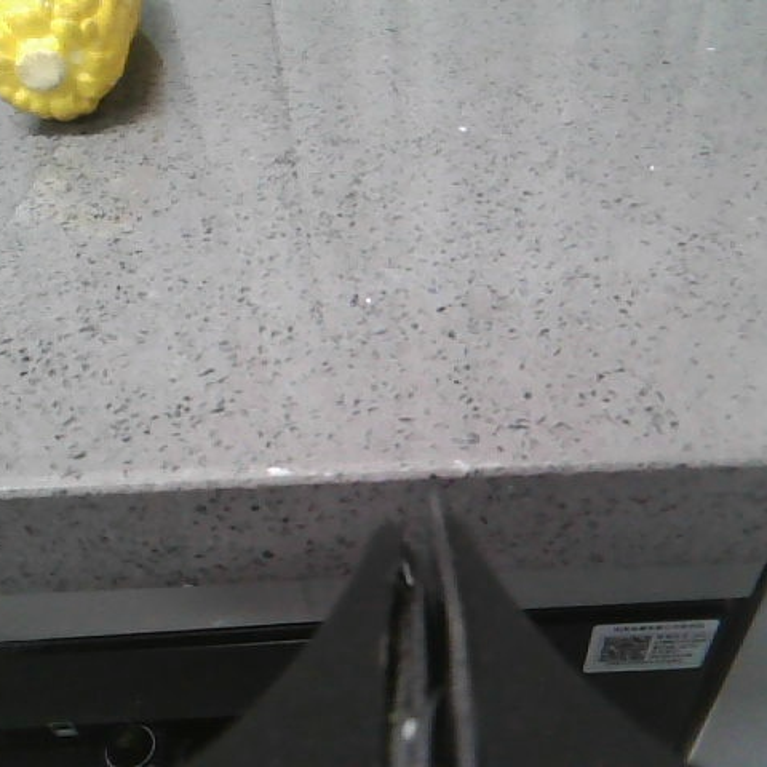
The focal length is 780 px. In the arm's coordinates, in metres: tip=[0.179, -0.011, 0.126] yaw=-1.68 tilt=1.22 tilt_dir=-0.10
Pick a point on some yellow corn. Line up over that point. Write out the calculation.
Yellow corn: pixel (50, 55)
Going straight down, the gripper lands at: (435, 669)
Gap right in the picture ≈ -0.124 m
Gap up in the picture ≈ 0.211 m
Picture right, in the arm's axes = (cos(yaw), sin(yaw)) = (cos(-1.68), sin(-1.68)) = (-0.109, -0.994)
Picture up, in the arm's axes = (-sin(yaw), cos(yaw)) = (0.994, -0.109)
Move = gap right · picture right + gap up · picture up = -0.124 · (-0.109, -0.994) + 0.211 · (0.994, -0.109) = (0.223, 0.100) m
Target = tip + move = (0.179, -0.011) + (0.223, 0.100) = (0.402, 0.089) m
Distance to move = √(0.223² + 0.100²) = 0.244 m
Lined up before the move (within 0.02 m)? 0.244 ≥ 0.02, so no
